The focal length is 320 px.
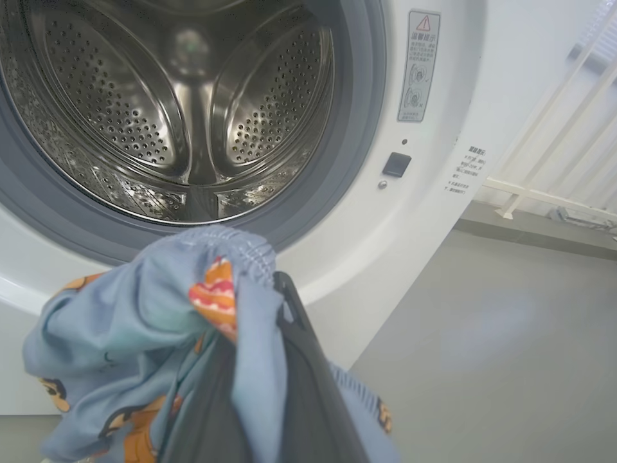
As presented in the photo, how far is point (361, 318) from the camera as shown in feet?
1.380

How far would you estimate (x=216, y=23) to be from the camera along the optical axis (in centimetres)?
43.4

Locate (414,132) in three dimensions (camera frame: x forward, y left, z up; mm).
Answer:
(282, -91, 85)

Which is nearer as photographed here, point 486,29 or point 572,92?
point 486,29

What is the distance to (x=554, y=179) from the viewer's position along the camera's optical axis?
1327 mm

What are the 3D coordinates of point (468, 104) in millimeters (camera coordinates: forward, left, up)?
(262, -127, 101)

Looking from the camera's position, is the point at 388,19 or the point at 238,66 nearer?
the point at 388,19

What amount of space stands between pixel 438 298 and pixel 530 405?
0.309 m

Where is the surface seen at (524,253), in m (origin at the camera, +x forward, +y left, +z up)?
(1.394, -0.887, -0.088)

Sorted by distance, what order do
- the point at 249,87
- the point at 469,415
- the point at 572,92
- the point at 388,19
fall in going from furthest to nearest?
1. the point at 572,92
2. the point at 469,415
3. the point at 249,87
4. the point at 388,19

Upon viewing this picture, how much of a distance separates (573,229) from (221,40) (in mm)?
1717

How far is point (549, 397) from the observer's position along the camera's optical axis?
77.6 cm

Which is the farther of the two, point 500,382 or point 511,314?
point 511,314

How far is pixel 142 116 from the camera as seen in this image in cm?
48.2

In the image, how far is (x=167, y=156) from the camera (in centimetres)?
53.7

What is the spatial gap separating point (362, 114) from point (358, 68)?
3.4 cm

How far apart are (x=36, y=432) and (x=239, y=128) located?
1.761ft

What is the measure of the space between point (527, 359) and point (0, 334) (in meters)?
1.062

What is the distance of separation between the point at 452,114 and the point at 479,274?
100.9 cm

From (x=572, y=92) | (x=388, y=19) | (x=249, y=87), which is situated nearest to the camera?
(x=388, y=19)

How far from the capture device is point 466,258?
1199 mm

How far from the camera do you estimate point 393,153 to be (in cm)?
28.9

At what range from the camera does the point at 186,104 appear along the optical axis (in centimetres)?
49.9
